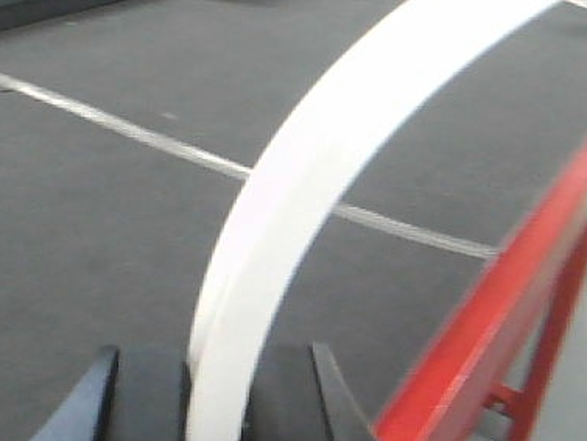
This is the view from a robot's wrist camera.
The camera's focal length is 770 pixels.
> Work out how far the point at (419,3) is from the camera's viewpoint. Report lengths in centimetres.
9.9
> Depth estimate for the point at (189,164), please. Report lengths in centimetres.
86.9
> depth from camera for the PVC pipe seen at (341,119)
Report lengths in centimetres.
9.5
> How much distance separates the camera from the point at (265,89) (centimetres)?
109.6
